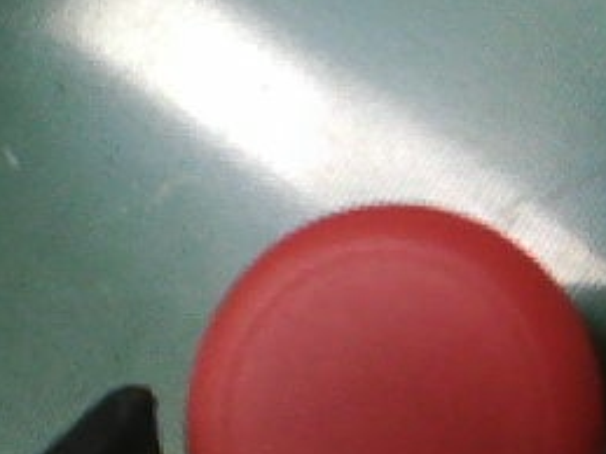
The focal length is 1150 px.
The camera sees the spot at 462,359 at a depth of 4 inches.
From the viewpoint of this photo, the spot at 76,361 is 7 inches away.
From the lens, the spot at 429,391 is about 4 inches away.
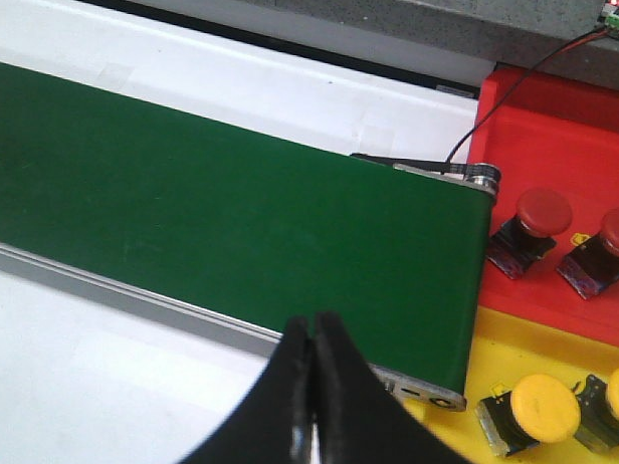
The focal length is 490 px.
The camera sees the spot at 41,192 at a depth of 14 inches.
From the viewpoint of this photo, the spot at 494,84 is 18 inches away.
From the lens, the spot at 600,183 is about 18 inches away.
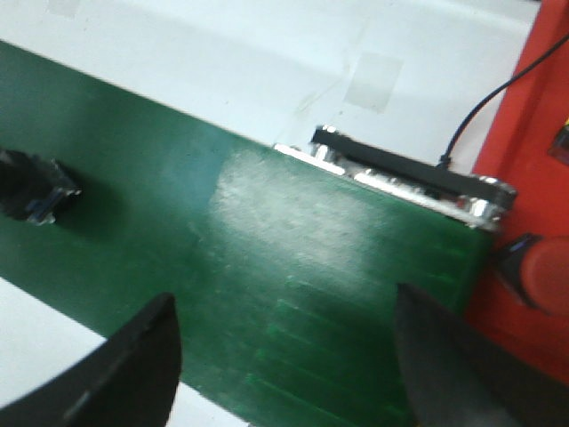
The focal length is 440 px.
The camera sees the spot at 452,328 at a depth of 3 inches.
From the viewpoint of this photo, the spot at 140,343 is 3 inches away.
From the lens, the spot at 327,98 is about 13 inches away.
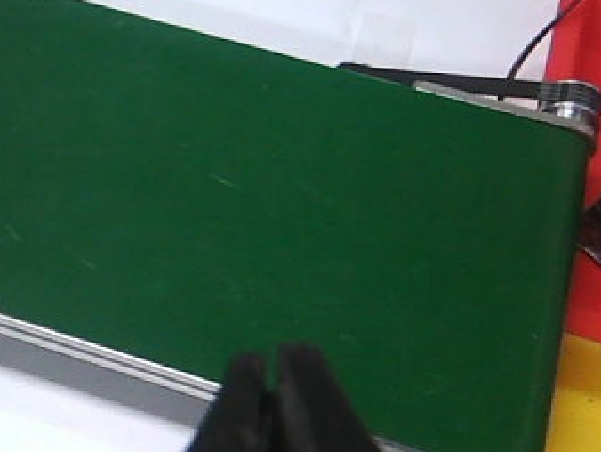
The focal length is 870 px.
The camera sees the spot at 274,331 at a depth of 13 inches.
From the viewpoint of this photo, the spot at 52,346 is 13 inches away.
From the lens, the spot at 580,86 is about 15 inches away.
